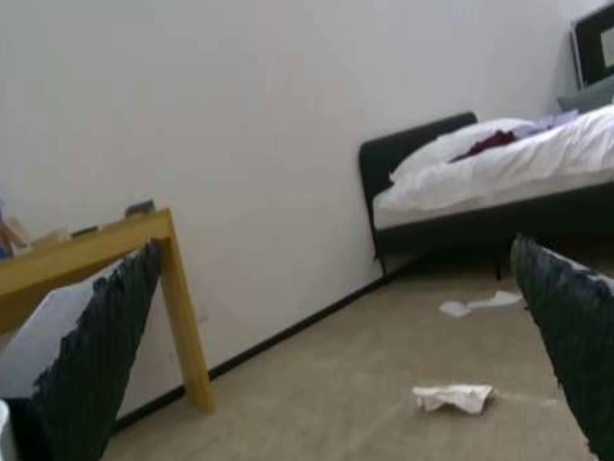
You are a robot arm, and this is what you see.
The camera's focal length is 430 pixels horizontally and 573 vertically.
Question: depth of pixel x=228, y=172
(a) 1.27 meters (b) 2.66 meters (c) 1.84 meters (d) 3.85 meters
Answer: (b)

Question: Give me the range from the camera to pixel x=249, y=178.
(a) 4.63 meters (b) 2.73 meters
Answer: (b)

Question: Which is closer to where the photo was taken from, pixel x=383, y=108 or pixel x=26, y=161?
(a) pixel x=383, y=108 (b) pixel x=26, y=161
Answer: (b)

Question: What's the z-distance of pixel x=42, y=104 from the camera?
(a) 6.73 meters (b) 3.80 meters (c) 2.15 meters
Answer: (c)

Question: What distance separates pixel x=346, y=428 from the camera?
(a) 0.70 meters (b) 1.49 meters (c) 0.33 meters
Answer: (b)

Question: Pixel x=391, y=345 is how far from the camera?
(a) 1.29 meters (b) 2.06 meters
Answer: (b)

